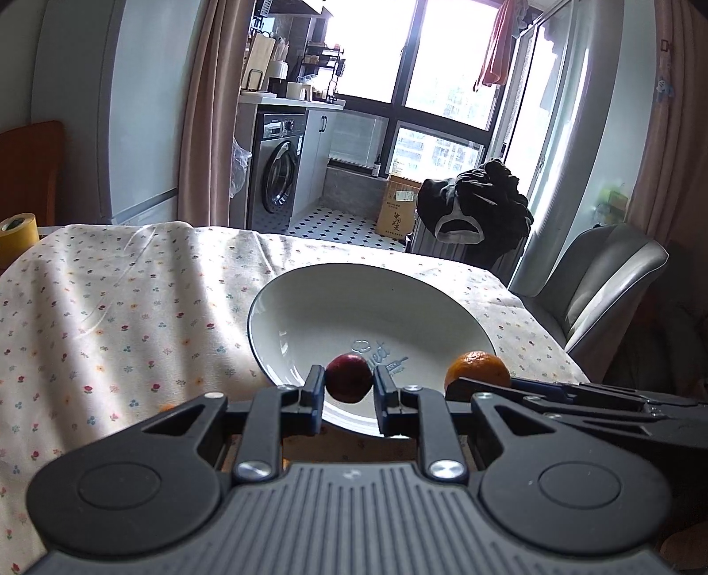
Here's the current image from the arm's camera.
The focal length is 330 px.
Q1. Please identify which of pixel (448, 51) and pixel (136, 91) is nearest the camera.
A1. Pixel (136, 91)

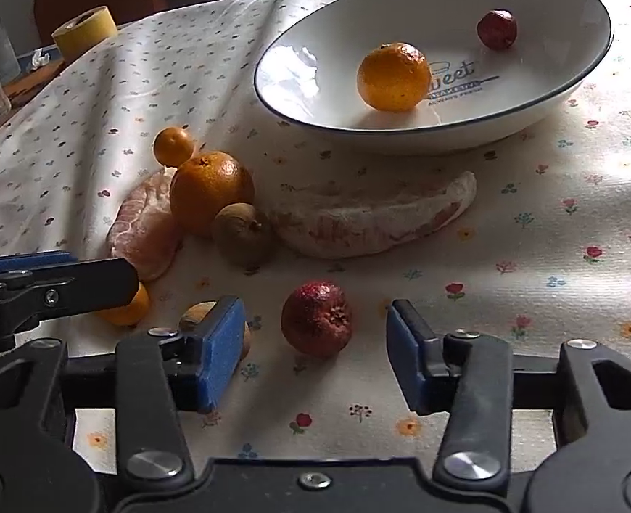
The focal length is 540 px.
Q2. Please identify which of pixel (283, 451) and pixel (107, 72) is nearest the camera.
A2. Pixel (283, 451)

